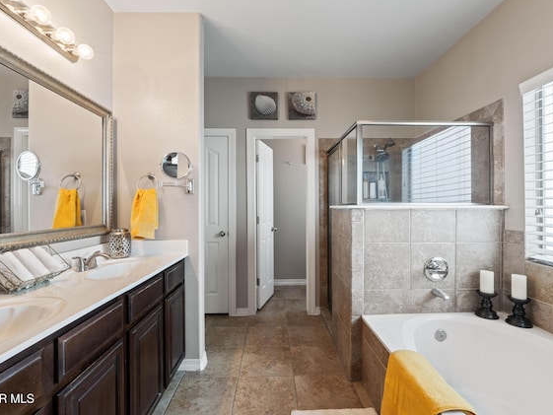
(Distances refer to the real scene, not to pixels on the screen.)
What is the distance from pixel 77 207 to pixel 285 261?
303 cm

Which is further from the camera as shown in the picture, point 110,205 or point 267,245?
point 267,245

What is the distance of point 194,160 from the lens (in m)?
2.00

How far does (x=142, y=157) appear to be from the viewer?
200cm

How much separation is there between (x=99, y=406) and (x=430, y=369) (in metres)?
1.33

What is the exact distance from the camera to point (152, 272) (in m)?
1.46

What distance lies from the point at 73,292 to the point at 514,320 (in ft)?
7.68

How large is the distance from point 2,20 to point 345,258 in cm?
229

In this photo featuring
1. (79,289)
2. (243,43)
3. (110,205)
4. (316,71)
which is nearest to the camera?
(79,289)

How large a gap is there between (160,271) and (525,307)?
2.26 metres

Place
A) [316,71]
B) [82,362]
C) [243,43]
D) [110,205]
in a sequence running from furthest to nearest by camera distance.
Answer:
[316,71] > [243,43] > [110,205] > [82,362]

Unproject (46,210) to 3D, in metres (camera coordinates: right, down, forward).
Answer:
(-1.22, 0.02, 1.44)

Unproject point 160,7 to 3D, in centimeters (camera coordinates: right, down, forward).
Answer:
(-84, -144, 194)

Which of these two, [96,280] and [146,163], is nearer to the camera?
[96,280]

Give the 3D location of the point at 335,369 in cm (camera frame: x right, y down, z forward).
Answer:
(44, 121, 199)

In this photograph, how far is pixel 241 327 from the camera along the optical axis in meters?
2.66

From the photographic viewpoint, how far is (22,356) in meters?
0.74

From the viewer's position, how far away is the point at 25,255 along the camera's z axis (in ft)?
3.91

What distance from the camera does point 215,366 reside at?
6.72ft

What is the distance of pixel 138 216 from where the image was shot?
1.87m

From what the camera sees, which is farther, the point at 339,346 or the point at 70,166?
the point at 339,346

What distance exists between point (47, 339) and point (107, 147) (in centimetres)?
145

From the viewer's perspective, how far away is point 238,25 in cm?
211
